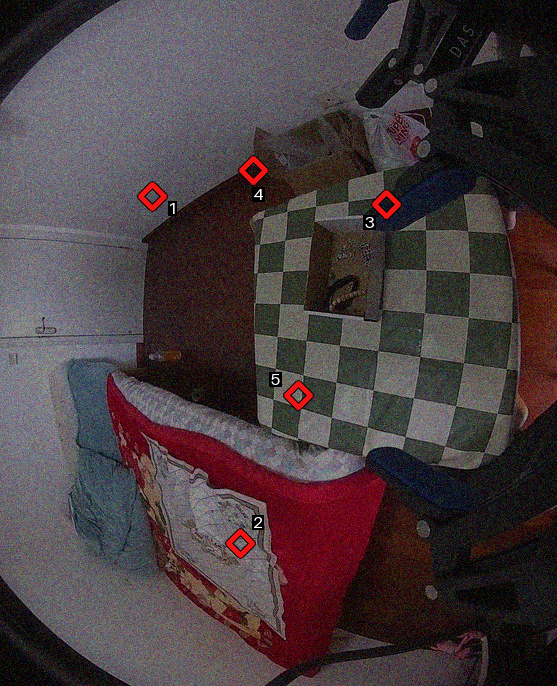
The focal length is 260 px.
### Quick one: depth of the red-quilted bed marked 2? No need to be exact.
Roughly 68 cm.

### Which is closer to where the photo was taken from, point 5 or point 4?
I'd say point 5.

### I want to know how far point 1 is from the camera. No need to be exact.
Its depth is about 136 cm.

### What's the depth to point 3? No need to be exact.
Depth: 9 cm.

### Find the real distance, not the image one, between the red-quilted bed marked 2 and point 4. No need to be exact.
Looks like 171 cm.

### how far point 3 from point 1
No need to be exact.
It's about 182 cm.

